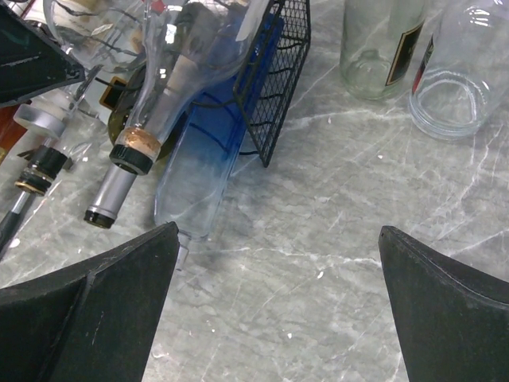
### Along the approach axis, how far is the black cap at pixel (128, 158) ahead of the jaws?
9.0 centimeters.

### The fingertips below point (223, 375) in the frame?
No.

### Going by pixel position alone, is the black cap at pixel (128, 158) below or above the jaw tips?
Above.

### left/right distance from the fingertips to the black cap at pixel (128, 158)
10.8 centimeters left.

